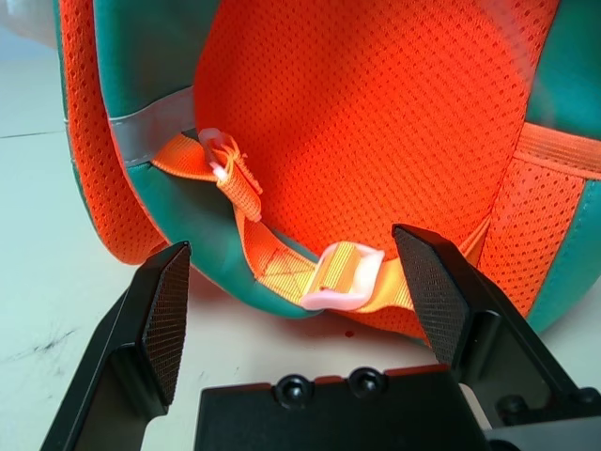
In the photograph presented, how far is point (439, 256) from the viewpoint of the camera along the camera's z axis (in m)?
0.10

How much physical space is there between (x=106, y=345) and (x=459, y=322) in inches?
3.19

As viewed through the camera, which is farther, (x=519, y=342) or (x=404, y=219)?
(x=404, y=219)

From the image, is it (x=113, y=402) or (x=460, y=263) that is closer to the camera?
(x=113, y=402)

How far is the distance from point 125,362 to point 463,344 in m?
0.08

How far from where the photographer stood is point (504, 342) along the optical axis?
0.267 ft

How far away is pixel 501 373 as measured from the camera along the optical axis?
0.269 ft

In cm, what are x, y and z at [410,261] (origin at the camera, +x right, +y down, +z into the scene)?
(3.9, 1.2, 12.5)

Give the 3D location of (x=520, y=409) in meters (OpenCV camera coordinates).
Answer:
(0.042, 0.034, 0.068)

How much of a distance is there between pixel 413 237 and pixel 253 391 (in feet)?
0.24

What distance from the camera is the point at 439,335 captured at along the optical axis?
10.3 centimetres

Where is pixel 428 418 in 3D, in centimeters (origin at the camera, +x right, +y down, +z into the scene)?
(2.2, 3.2, 6.1)

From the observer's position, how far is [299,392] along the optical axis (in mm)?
69

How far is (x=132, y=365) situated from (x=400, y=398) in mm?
55

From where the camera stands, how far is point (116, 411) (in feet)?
0.24

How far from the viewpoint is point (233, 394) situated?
6.8 centimetres

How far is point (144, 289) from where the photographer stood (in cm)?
9.2

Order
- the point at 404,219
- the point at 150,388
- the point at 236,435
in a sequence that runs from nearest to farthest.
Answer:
the point at 236,435 → the point at 150,388 → the point at 404,219

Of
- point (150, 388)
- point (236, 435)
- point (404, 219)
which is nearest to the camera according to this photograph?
point (236, 435)

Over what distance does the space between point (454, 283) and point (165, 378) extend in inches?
2.96

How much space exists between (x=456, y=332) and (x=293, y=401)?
4.8 cm

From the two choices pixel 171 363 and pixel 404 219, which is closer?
pixel 171 363

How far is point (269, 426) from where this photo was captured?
6.1 centimetres
